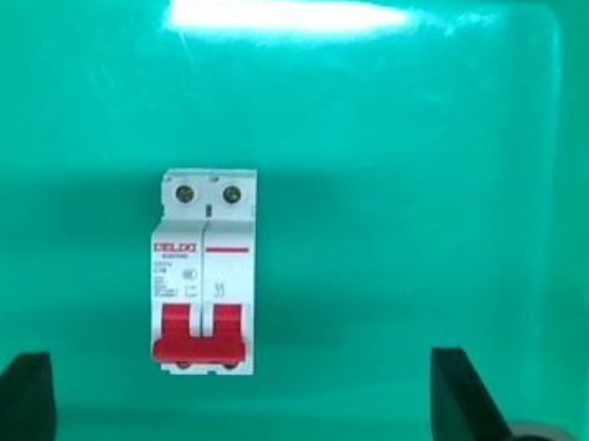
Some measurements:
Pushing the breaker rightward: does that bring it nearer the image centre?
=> Yes.
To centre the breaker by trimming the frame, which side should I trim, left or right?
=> Right.
